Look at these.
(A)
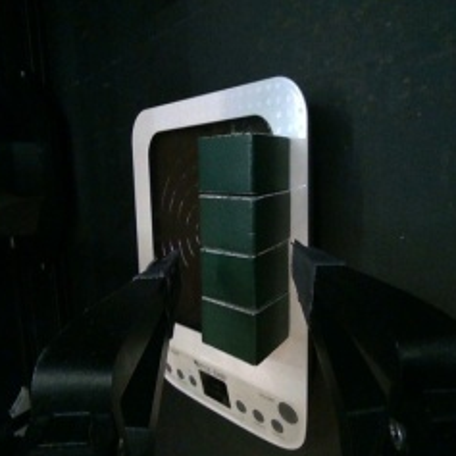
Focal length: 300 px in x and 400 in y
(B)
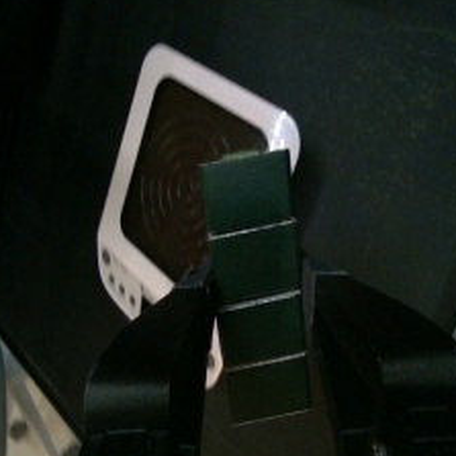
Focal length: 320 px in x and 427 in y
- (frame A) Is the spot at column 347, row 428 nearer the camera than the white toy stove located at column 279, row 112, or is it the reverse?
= spot at column 347, row 428
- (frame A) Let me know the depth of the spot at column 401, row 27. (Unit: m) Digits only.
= 0.143
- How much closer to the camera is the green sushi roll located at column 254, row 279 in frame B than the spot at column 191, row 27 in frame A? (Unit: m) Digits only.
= 0.095
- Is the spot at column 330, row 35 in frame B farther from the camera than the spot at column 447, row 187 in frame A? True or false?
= True.
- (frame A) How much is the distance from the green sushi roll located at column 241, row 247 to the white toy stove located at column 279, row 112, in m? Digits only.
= 0.056
